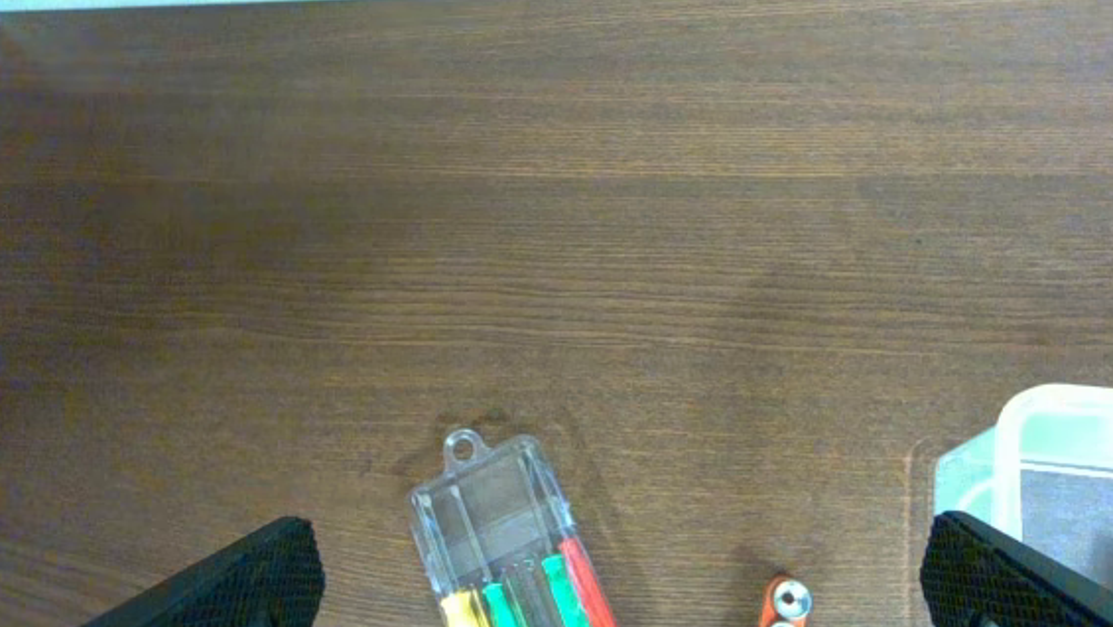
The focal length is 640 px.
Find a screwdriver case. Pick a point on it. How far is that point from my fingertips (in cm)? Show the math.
Where the fingertips would meet: at (619, 550), depth ≈ 9.5 cm
Screwdriver case: at (530, 624), depth ≈ 29.6 cm
Ahead = object depth − fingertip depth = 29.6 − 9.5 = 20.1 cm
Right of the fingertips ≈ -4.3 cm
Down from the fingertips ≈ 10.5 cm
Distance = √(ahead² + right² + down²) = √(20.1² + (-4.3)² + 10.5²) = 23.1 cm
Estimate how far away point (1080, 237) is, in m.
0.339
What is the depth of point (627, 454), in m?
0.324
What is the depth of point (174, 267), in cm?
39.0
